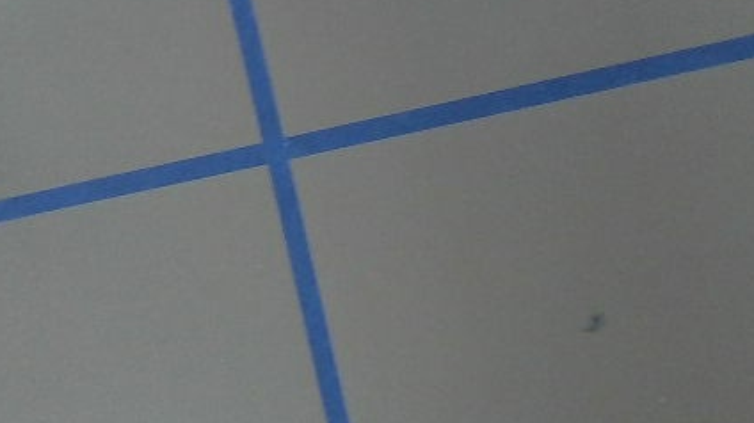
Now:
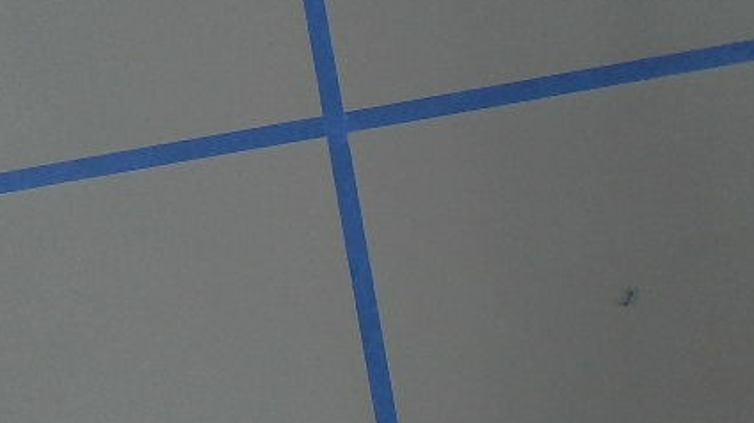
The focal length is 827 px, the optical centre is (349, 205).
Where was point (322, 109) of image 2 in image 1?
[261, 135]
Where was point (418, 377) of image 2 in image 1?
[375, 411]
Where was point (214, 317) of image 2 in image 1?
[161, 356]
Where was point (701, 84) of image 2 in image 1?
[669, 90]
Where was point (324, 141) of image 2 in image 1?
[265, 169]
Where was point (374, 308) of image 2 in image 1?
[326, 341]
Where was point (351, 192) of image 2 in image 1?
[296, 222]
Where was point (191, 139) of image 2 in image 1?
[127, 172]
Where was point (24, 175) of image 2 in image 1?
out of view
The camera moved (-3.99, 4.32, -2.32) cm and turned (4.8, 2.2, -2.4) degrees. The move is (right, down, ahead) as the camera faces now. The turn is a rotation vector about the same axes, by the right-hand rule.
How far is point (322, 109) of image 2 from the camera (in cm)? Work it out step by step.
Same point in image 1: (261, 135)
Lens distortion: small
Without the rotation = (261, 135) rotated by (-4.8, -2.2, 2.4) degrees = (231, 200)
Parallax in x = 231 - 322 = -91 px
Pixels from centre = 231 - 349 = -118 px
Depth = (focal length × move right - pixels from centre × move ahead) / parallax = (827 × (-3.99) - (-118) × (-2.32)) / (-91) = (-3299.73 - 273.76) / (-91) = -3573.49 / (-91) = 39.3 cm
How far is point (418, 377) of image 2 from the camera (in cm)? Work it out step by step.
Same point in image 1: (375, 411)
Lens distortion: small
Without the rotation = (375, 411) rotated by (-4.8, -2.2, 2.4) degrees = (333, 487)
Parallax in y = 487 - 377 = 110 px
Pixels from centre = 487 - 205 = 282 px
Depth = (focal length × move down - pixels from centre × move ahead) / parallax = (827 × 4.32 - 282 × (-2.32)) / 110 = (3572.64 - (-654.24)) / 110 = 4226.88 / 110 = 38.4 cm
